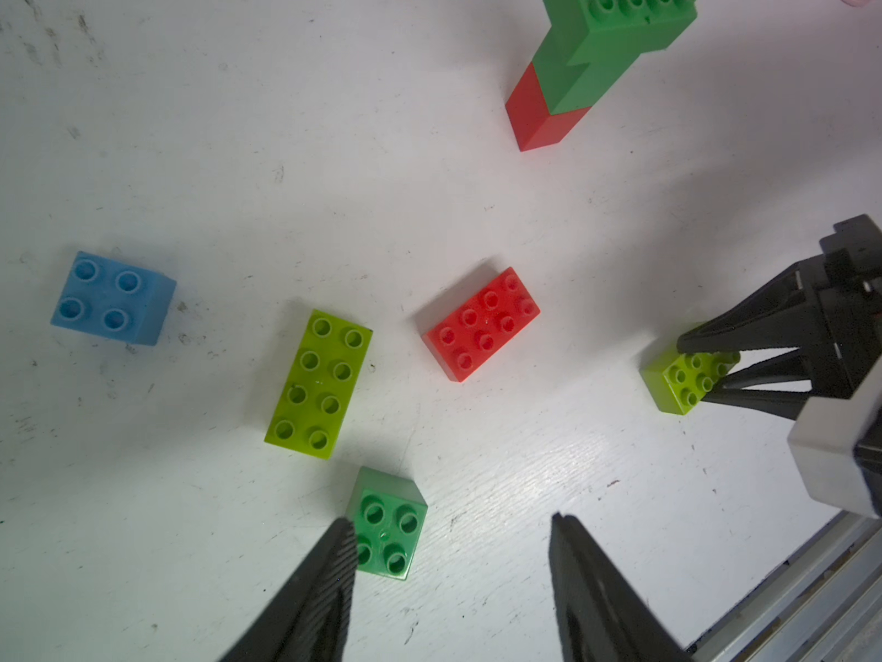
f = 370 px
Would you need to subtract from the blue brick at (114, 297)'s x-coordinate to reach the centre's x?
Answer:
no
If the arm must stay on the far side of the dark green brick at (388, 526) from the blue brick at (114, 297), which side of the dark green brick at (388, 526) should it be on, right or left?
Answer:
right
